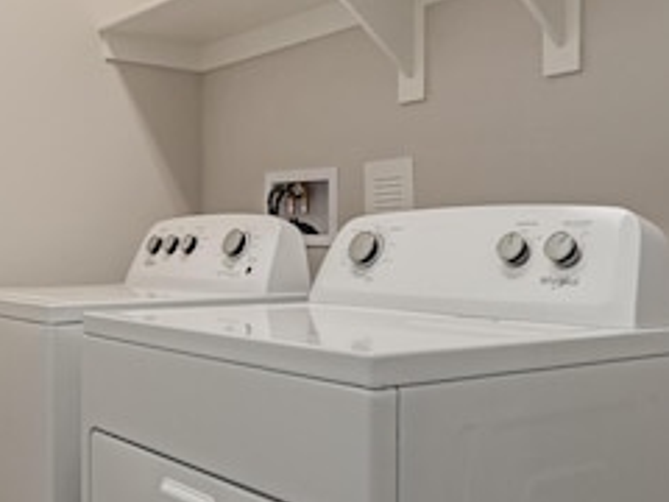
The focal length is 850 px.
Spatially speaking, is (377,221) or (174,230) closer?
(377,221)

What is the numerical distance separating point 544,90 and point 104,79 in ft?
4.23

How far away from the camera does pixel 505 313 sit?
1.33 meters

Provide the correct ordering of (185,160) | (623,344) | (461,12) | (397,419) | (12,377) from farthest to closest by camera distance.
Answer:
1. (185,160)
2. (461,12)
3. (12,377)
4. (623,344)
5. (397,419)

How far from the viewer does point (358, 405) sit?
2.95 feet

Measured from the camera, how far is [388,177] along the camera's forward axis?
2062mm

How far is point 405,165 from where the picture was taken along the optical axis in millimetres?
2023

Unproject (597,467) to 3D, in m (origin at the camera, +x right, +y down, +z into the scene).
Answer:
(0.32, 0.27, 1.13)

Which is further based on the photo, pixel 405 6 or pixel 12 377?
pixel 405 6

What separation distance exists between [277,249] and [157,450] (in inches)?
30.9

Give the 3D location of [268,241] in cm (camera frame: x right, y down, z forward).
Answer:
(-16, -2, 194)

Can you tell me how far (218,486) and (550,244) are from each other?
609 millimetres

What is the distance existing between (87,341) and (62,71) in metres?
1.22

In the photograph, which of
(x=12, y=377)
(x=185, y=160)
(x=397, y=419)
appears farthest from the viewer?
(x=185, y=160)

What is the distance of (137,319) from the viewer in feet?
4.17

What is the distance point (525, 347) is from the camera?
105cm

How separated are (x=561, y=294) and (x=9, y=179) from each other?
156 centimetres

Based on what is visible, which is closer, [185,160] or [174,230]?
[174,230]

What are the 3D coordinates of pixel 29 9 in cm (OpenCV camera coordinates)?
(-85, -67, 227)

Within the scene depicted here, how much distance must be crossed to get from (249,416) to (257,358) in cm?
8

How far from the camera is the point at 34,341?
1527mm

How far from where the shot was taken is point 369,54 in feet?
6.97

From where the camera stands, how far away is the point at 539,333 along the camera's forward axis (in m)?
1.16
